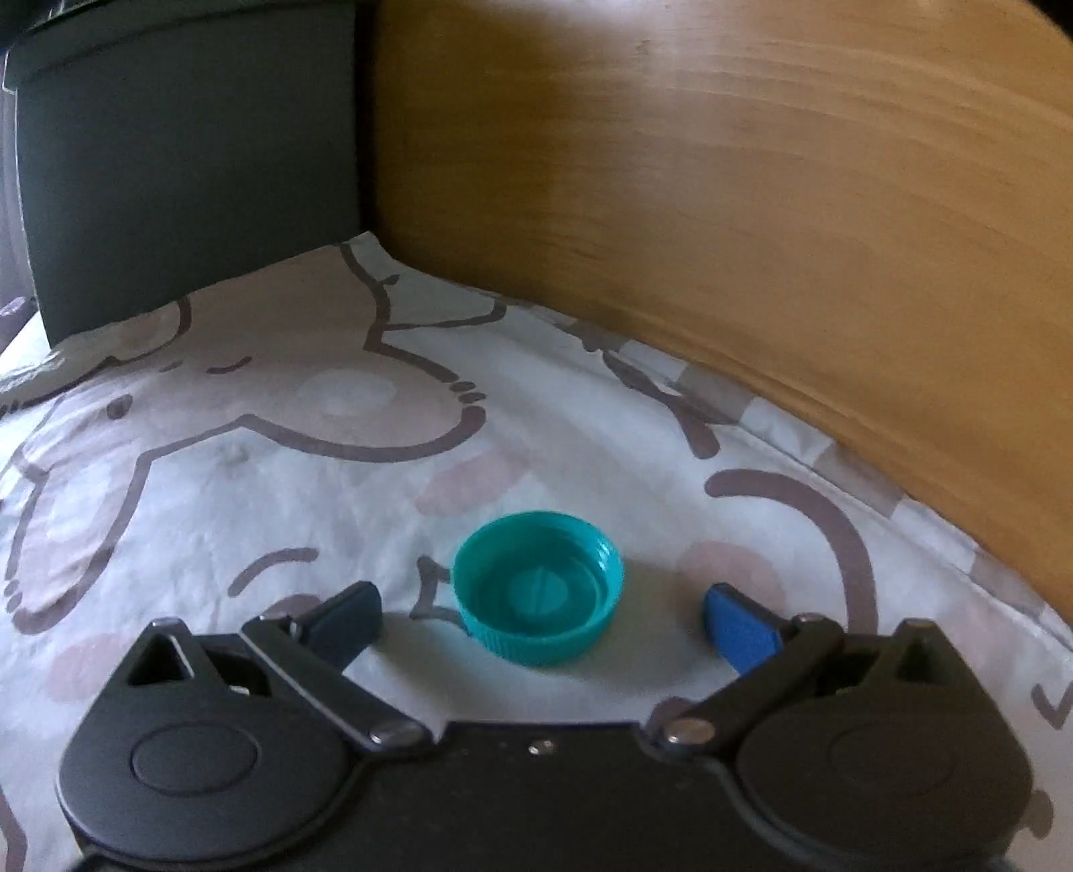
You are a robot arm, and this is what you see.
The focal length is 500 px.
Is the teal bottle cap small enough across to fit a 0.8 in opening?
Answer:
no
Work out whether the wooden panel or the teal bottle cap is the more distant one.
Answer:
As for the wooden panel and the teal bottle cap, the farther away is the wooden panel.
